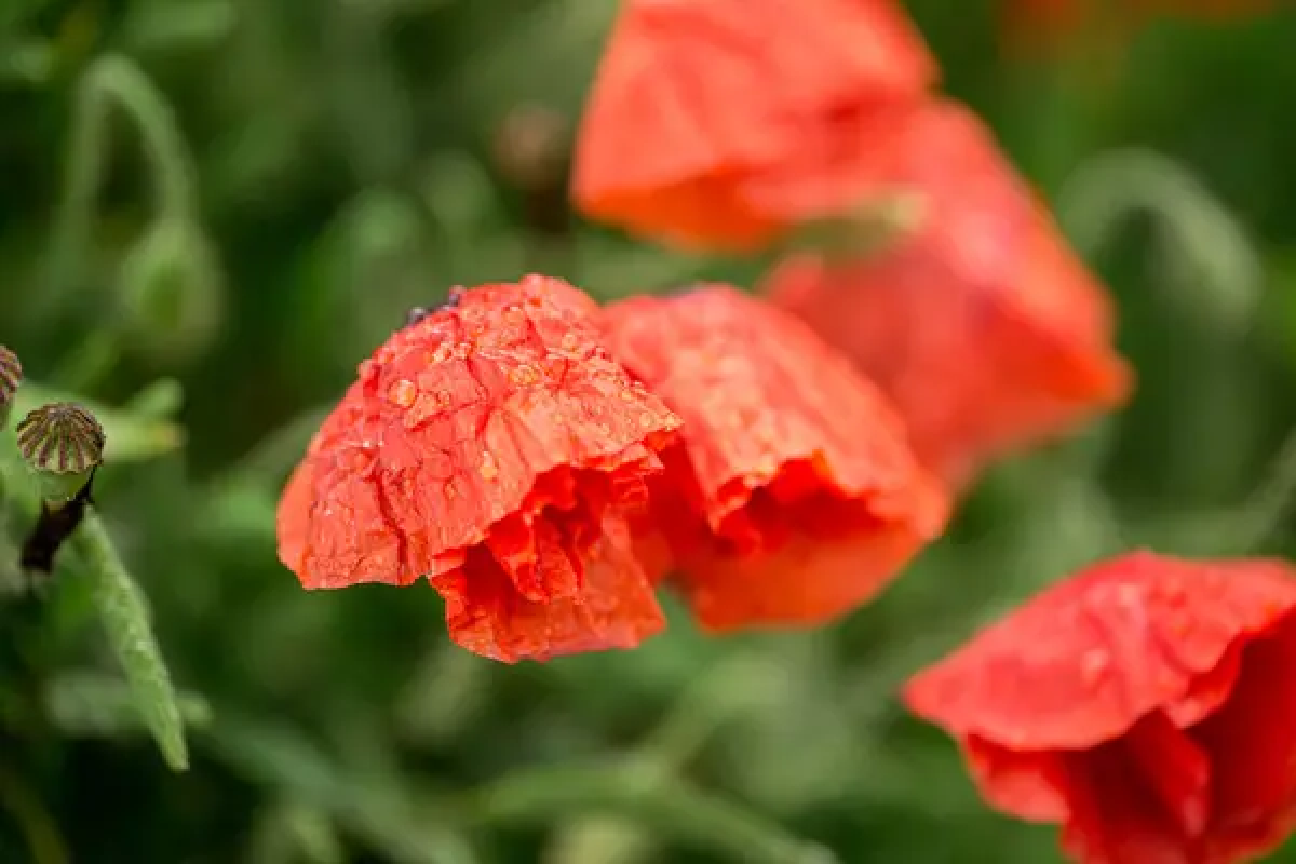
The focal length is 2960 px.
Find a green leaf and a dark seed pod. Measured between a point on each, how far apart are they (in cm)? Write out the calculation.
Green leaf: at (132, 640), depth ≈ 38.4 cm
Dark seed pod: at (61, 448), depth ≈ 37.2 cm
Difference across the image ≈ 2.6 cm
Depth difference = 38.4 − 37.2 = 1.2 cm
Straight-line distance = √(difference across the image² + depth difference²) = √(2.6² + 1.2²) = 2.9 cm
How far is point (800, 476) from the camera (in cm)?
42.4
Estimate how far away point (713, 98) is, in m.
0.518
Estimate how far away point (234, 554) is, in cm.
48.6
